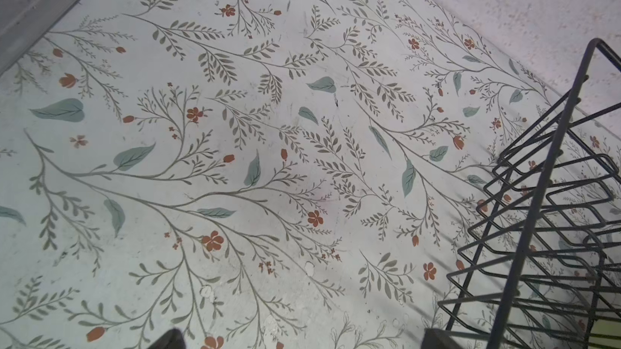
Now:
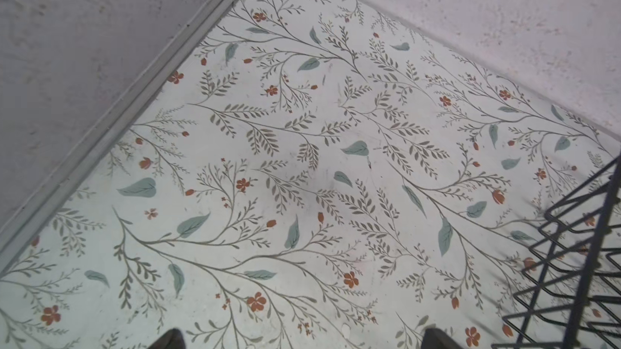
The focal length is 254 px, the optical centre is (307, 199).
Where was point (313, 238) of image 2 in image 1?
[276, 176]
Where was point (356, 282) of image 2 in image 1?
[320, 220]
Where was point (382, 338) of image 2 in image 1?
[345, 275]
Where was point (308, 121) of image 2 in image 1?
[271, 49]
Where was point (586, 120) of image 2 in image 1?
[537, 77]
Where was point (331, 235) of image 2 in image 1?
[295, 173]
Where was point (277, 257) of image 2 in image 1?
[236, 195]
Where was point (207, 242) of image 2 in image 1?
[152, 176]
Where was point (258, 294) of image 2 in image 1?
[215, 233]
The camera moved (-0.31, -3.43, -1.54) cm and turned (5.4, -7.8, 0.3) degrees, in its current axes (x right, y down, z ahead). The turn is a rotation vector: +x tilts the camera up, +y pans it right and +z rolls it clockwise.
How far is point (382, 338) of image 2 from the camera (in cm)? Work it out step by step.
In image 1: (345, 275)
Lens distortion: small, but non-square pixels can throw off triangulation
Estimated depth ≈ 23.2 cm
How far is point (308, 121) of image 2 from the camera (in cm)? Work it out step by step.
In image 1: (271, 49)
Lens distortion: small, but non-square pixels can throw off triangulation
Estimated depth ≈ 29.0 cm
